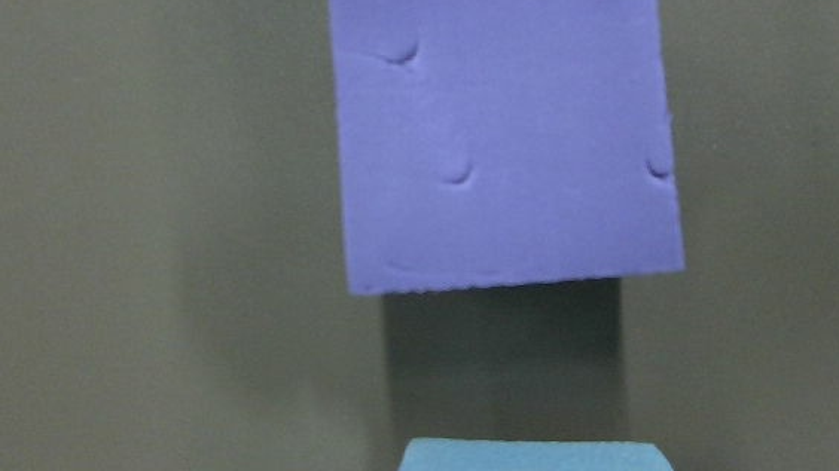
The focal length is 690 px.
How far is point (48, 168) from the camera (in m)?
0.188
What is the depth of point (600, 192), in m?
0.124
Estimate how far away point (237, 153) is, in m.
0.187
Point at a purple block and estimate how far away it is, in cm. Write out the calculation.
Pixel: (508, 158)
Opposite edges: (339, 133), (667, 110)
Apparent size = sqrt((667 - 339)^2 + (133 - 110)^2) = 329 px
Actual size ≈ 6.0 cm
Depth = focal length * actual size / apparent size = 690 * 6.0 / 329 = 12.6 cm
